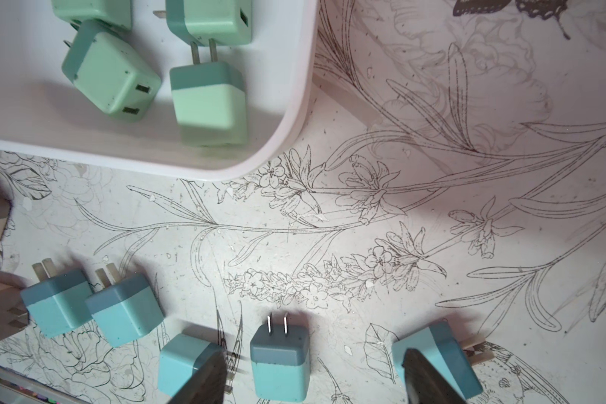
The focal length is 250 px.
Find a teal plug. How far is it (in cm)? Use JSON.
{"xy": [106, 69], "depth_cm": 16.8}
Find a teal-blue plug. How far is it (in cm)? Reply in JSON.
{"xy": [435, 341], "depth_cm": 16.9}
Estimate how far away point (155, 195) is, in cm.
20.9
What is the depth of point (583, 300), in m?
0.170
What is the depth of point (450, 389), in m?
0.075
